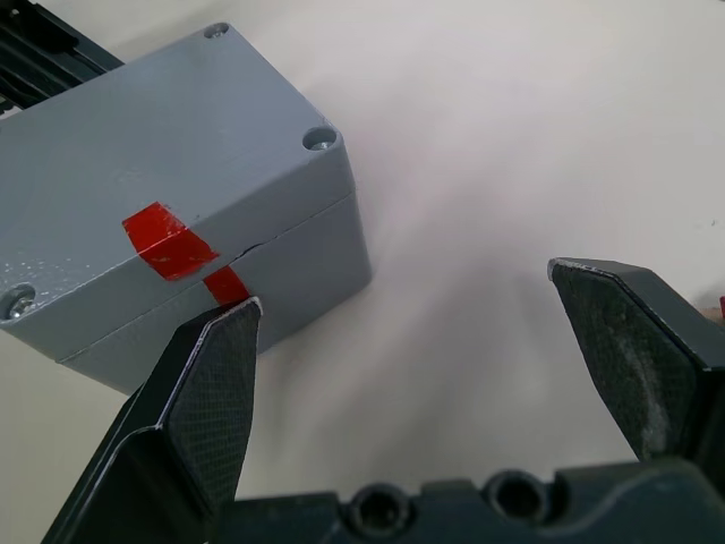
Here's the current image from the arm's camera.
How far is the lid seen at x=148, y=136 from me, looking through this camera? A rough figure will do.
The lid seen at x=148, y=136 sits about 10 centimetres away.
Pixel x=26, y=231 or pixel x=400, y=275, farther from camera?
It's pixel x=400, y=275.
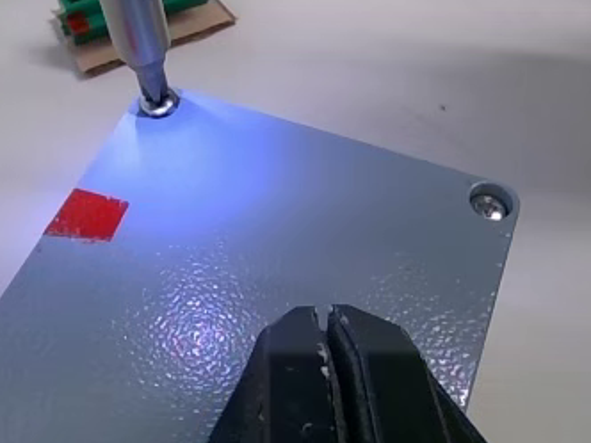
How far is pixel x=89, y=36 from me, looking through this camera? A rough figure will do.
Pixel x=89, y=36 sits about 18 centimetres away.
Pixel x=369, y=438 or the screw seen at x=492, y=200, farther from camera?
It's the screw seen at x=492, y=200.
